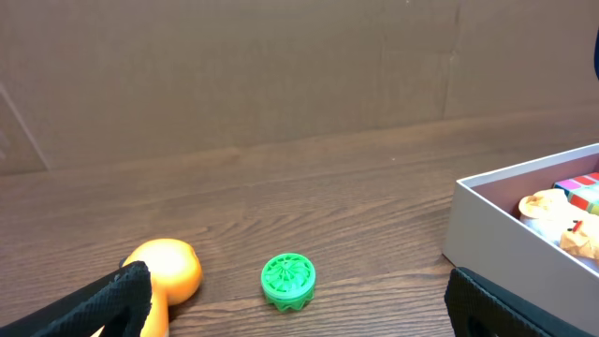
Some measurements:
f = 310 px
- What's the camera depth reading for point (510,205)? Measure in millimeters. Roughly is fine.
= 312
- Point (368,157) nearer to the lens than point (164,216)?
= No.
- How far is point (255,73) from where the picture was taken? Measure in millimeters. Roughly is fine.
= 538
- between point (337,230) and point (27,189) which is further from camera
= point (27,189)
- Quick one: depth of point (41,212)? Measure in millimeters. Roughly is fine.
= 450
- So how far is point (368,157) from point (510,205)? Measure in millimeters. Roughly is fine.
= 236
